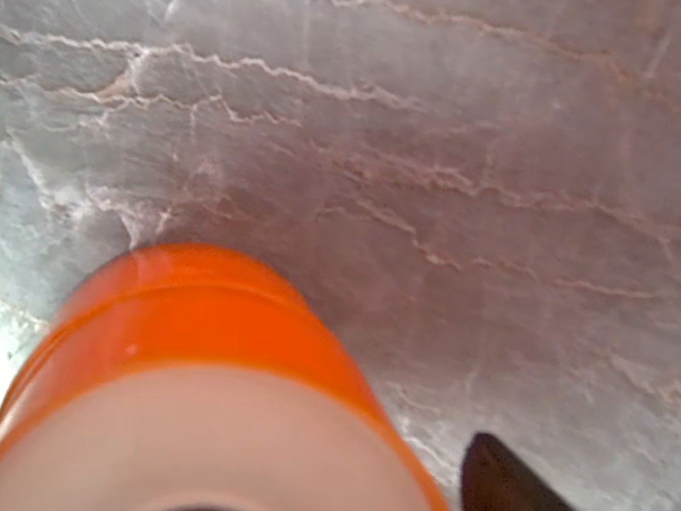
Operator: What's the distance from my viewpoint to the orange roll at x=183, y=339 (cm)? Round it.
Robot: 8 centimeters.
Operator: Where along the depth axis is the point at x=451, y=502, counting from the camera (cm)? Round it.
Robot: 15 centimeters.
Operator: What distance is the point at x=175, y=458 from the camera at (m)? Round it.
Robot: 0.07 meters.
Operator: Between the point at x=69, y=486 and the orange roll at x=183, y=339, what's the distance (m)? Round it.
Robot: 0.02 meters.
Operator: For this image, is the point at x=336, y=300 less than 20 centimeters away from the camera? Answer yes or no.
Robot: Yes.
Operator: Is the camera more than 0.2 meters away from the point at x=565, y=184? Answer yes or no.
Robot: No.
